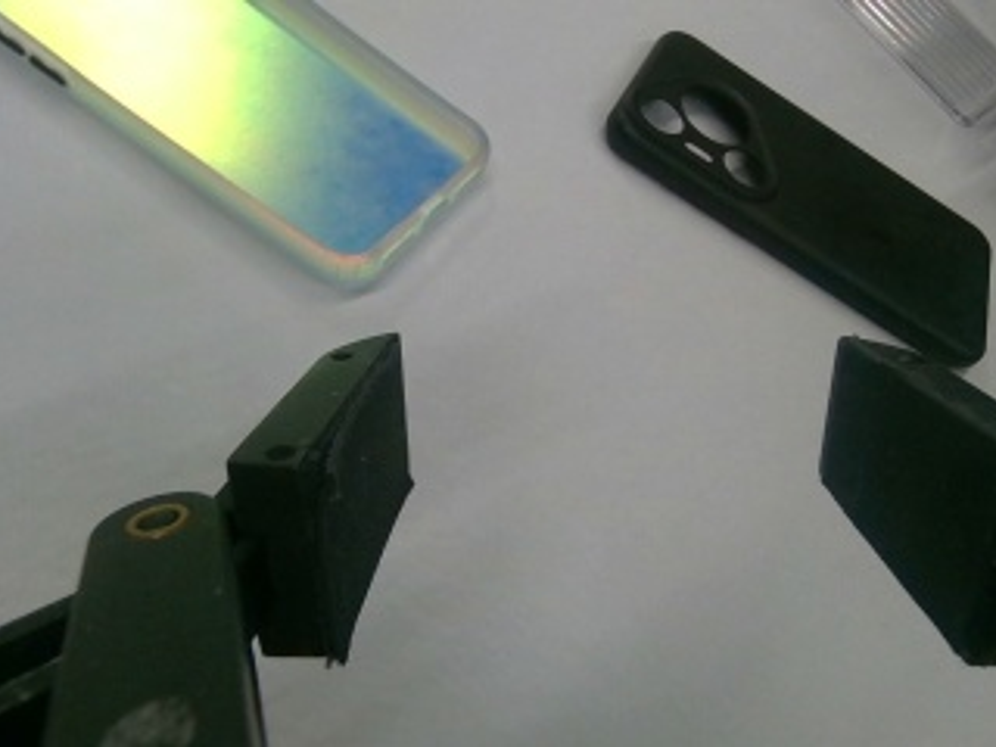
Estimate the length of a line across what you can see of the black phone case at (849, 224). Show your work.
Actual span: about 16.0 cm
Endpoints: (635, 82), (985, 315)
Span in the image = sqrt((985 - 635)^2 + (315 - 82)^2) = 420 px
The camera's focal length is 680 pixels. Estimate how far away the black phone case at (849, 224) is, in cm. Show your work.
Distance = focal length * actual span / span in the image = 680 * 16.0 / 420 = 25.9 cm
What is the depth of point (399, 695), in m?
0.144
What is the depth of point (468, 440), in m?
0.175
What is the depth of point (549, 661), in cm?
15.7
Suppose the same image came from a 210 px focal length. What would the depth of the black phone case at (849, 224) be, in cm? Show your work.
Distance = focal length * actual span / span in the image = 210 * 16.0 / 420 = 8.0 cm
